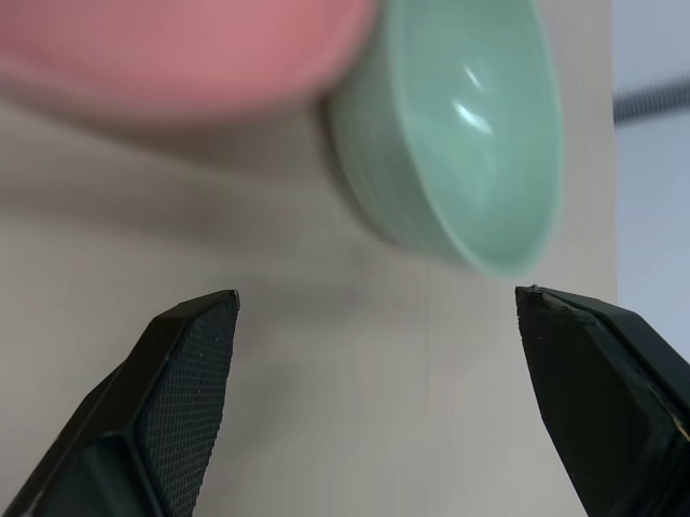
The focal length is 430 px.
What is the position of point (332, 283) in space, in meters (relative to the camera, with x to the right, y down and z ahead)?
(-0.002, 0.011, 0.179)

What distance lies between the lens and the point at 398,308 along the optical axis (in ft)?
0.716

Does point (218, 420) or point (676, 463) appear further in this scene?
point (218, 420)

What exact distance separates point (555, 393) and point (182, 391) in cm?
7.0

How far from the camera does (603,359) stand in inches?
2.63

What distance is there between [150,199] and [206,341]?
0.063m

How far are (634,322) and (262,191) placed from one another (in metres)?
0.117

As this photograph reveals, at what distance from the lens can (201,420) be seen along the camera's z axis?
77mm

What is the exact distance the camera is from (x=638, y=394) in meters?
0.060

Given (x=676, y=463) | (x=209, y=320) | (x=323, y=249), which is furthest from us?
(x=323, y=249)

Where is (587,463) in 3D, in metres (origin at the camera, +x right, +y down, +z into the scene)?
(0.043, 0.036, 0.072)

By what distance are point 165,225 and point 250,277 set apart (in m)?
0.033

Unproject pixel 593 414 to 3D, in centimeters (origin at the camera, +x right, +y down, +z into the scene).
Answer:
(4.3, 2.6, 7.0)

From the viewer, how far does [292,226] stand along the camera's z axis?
0.534ft

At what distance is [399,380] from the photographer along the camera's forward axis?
0.218m

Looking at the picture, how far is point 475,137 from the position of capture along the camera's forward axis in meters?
0.232

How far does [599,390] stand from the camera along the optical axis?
68 mm

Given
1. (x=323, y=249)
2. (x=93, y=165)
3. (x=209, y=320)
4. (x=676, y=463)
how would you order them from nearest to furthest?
(x=676, y=463)
(x=209, y=320)
(x=93, y=165)
(x=323, y=249)

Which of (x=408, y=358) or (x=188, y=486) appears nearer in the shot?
(x=188, y=486)

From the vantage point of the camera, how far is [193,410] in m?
0.074

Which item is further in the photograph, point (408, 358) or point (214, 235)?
point (408, 358)

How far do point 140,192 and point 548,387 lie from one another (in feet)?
0.382
